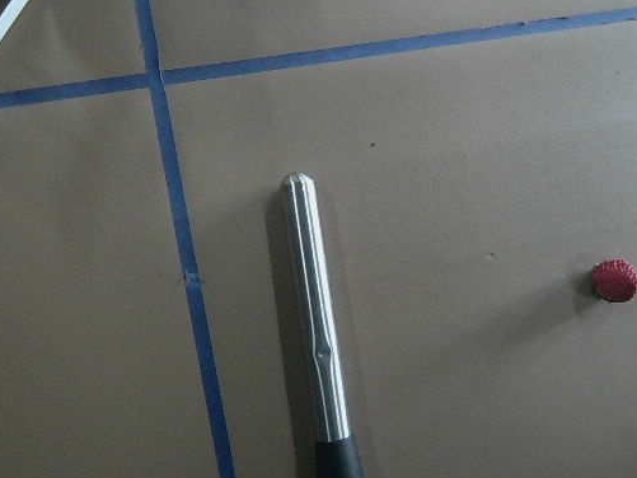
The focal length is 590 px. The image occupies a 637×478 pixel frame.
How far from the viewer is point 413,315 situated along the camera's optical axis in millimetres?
408

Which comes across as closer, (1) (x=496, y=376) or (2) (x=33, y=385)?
(2) (x=33, y=385)

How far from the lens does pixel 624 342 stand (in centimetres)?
42.3

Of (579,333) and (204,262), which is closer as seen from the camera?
(204,262)

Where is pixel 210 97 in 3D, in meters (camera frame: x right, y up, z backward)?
(-0.072, 0.095, -0.397)

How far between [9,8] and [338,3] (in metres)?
0.212

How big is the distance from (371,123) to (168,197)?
0.480ft

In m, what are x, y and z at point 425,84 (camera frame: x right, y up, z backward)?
(0.076, 0.110, -0.414)

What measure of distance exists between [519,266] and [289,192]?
172mm

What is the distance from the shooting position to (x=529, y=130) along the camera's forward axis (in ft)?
1.382

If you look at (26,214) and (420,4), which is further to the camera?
(420,4)

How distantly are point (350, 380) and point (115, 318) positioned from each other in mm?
158

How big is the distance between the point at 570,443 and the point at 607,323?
8.9 cm

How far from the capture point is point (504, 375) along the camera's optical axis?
1.355ft

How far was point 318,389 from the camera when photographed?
0.385m

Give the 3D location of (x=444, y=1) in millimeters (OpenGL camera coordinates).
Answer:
(91, 172, -417)

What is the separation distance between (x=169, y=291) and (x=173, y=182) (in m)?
0.071

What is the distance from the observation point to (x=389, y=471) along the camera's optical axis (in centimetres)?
40.2

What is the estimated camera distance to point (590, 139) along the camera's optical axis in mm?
426

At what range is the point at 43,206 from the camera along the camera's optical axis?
0.383 metres

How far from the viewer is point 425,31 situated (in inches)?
16.34
